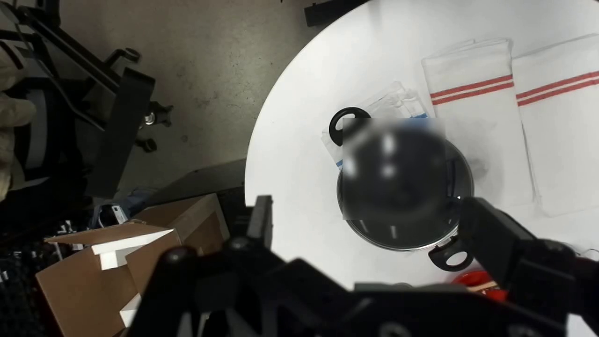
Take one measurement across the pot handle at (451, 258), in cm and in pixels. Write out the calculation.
Real span ≈ 6.3 cm
Opposite edges: (442, 246), (461, 270)
Apparent span = sqrt((461 - 442)^2 + (270 - 246)^2) = 31 px
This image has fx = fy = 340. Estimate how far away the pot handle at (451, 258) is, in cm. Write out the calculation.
Depth = focal length * real span / apparent span = 340 * 6.3 / 31 = 69.1 cm
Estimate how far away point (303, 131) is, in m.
0.794
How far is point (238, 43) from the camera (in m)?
1.590
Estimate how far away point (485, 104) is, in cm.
68.3
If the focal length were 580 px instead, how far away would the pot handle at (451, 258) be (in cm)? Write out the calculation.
Depth = focal length * real span / apparent span = 580 * 6.3 / 31 = 117.9 cm
